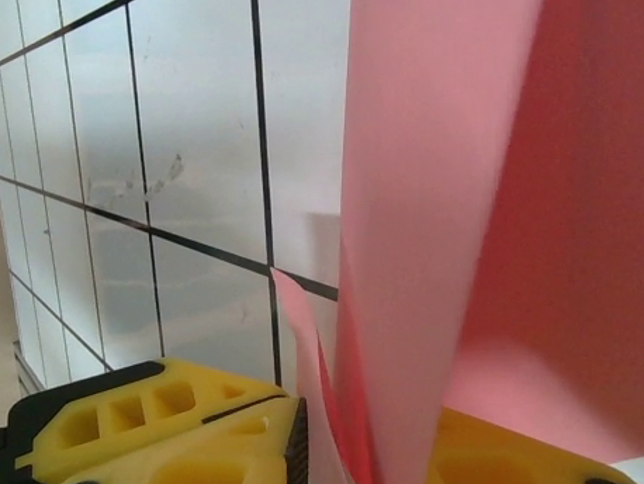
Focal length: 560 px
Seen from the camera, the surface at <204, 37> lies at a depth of 185mm.
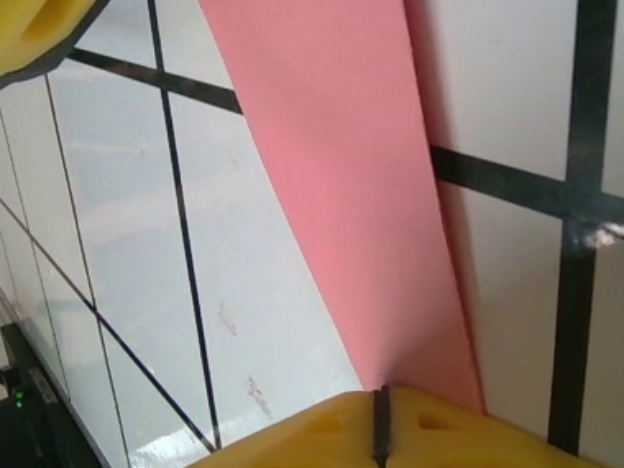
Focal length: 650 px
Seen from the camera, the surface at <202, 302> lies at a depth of 155mm.
